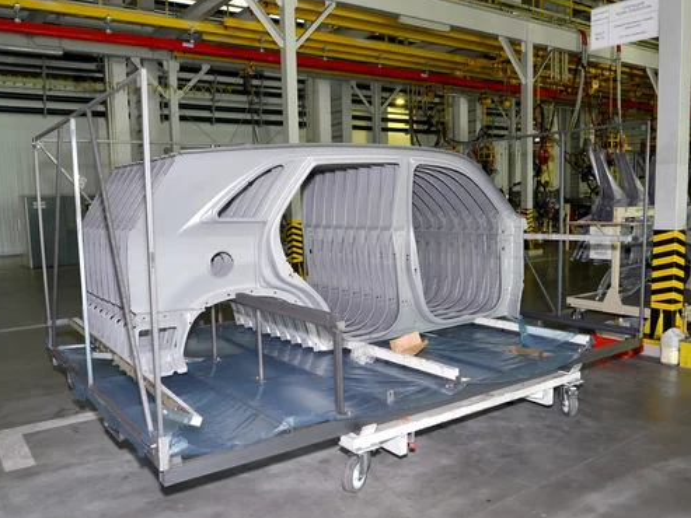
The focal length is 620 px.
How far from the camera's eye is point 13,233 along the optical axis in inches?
683

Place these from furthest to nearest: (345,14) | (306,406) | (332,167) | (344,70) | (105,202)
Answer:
(344,70)
(345,14)
(332,167)
(306,406)
(105,202)

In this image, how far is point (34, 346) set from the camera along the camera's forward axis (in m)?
6.63

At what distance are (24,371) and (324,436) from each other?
3.82 metres

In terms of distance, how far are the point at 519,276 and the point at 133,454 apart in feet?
10.7

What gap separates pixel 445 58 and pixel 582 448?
10662 mm

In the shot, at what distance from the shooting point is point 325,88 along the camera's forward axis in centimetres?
1385

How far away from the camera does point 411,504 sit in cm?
311

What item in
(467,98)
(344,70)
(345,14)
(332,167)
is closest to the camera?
(332,167)

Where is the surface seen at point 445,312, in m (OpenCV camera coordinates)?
(0.83, 0.45, 5.20)

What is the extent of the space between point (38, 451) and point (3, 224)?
15382 millimetres

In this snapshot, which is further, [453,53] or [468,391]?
[453,53]

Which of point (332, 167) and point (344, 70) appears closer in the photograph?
point (332, 167)

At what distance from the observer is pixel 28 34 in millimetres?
8944

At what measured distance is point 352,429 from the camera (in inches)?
128

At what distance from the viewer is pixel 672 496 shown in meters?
3.17

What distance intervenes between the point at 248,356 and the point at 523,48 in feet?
28.5

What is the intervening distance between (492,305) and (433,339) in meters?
0.70

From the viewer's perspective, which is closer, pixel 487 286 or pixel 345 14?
pixel 487 286

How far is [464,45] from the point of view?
464 inches

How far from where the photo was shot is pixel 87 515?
10.0 feet

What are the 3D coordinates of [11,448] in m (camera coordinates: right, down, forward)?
(-2.11, 1.20, 3.92)

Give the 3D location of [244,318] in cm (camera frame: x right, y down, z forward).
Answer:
(-87, 51, 537)
